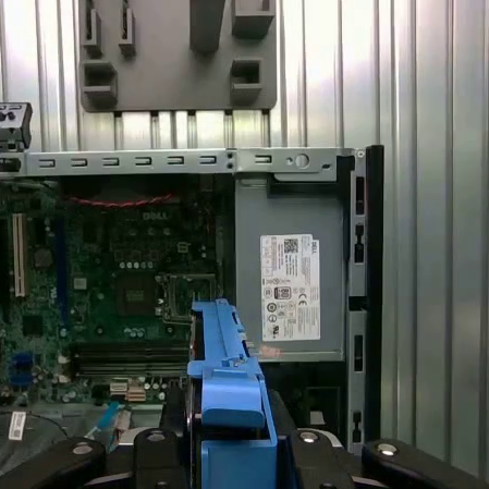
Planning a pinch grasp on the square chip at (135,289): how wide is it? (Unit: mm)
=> 40 millimetres
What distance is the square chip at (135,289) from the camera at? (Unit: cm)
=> 45.5 centimetres
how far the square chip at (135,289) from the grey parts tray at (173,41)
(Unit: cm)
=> 26.4 centimetres
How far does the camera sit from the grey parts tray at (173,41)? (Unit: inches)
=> 17.8 inches
